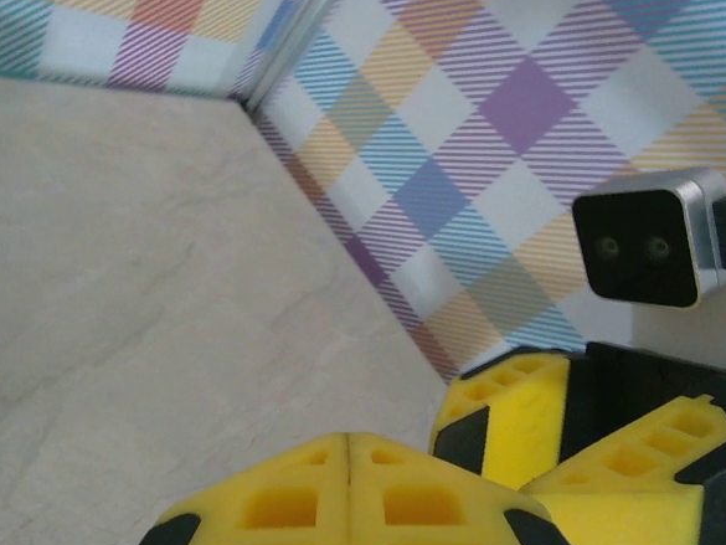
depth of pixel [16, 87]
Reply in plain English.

The estimated depth of pixel [16, 87] from the camera is 50.1 cm.

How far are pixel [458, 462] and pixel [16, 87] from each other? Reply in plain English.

The Euclidean distance from pixel [458, 462] to pixel [16, 87] measures 58.8 cm.

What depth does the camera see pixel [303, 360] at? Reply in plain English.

In this image, the depth of pixel [303, 360] is roughly 53.0 cm.

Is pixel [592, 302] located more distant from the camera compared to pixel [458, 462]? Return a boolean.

true

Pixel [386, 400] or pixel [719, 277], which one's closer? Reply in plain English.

Between pixel [719, 277] and pixel [386, 400], the one closer to the camera is pixel [719, 277].

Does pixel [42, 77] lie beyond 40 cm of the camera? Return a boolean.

true

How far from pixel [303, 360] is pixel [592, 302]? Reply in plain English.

The actual distance between pixel [592, 302] and pixel [303, 360] is close to 37.4 cm.

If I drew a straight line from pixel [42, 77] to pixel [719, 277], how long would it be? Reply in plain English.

Pixel [42, 77] and pixel [719, 277] are 66.9 cm apart.

